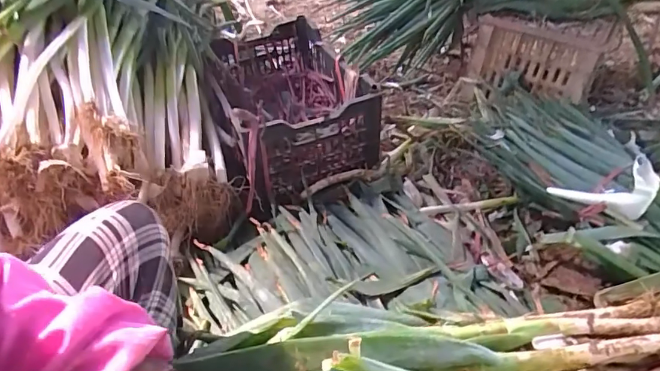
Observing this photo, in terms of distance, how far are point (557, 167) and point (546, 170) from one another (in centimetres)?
2.3

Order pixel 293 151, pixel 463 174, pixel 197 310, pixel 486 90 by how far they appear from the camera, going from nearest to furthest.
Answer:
pixel 197 310, pixel 293 151, pixel 463 174, pixel 486 90

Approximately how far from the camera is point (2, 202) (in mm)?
760

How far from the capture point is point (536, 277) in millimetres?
1053

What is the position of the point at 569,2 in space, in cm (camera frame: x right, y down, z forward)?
(62.0, -47.6, 124.2)

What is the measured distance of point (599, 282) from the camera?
3.403 ft

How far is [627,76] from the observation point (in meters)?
1.587

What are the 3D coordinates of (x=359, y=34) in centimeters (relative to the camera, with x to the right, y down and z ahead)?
(9.6, -50.8, 156.7)

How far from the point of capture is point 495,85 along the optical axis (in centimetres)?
136.6

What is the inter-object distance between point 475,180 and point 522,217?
0.140 meters

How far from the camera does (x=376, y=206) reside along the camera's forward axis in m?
1.049

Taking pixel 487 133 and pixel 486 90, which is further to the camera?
pixel 486 90

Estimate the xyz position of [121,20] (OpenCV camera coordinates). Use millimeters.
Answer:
(-482, -383, 1049)

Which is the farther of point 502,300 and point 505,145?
point 505,145

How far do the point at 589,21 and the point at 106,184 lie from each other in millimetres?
1271

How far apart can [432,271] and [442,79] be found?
88.0 centimetres

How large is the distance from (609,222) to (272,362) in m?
0.784

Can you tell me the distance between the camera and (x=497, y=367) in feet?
2.073

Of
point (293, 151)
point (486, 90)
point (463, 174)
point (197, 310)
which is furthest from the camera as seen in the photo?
point (486, 90)

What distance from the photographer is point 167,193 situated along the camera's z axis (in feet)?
2.958

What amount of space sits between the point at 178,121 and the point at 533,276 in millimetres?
864

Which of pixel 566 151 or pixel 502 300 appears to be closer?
pixel 502 300

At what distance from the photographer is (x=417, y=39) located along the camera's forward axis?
144.5 cm
